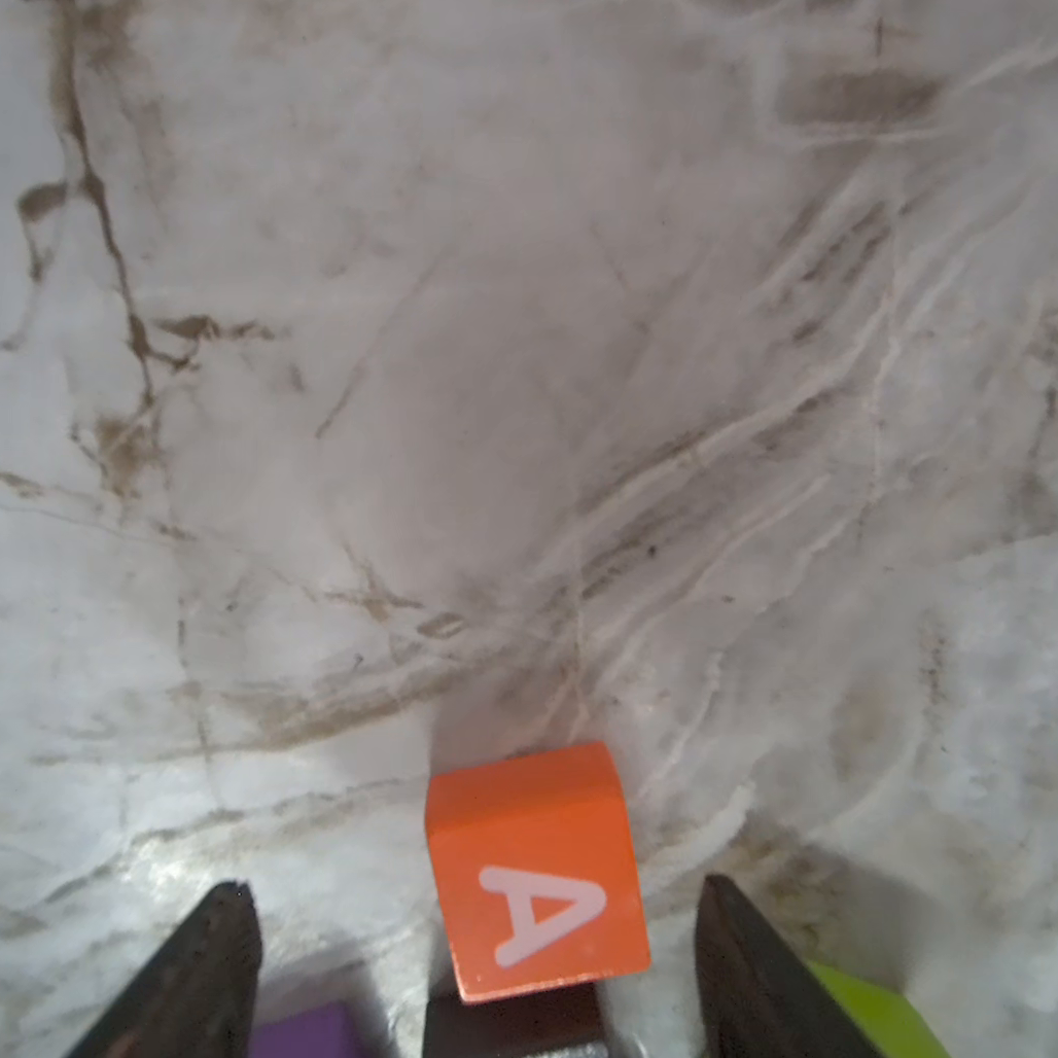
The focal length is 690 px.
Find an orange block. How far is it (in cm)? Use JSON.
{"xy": [526, 821], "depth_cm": 10.3}
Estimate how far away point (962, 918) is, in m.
0.119
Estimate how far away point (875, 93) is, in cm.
10.3
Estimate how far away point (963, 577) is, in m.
0.112
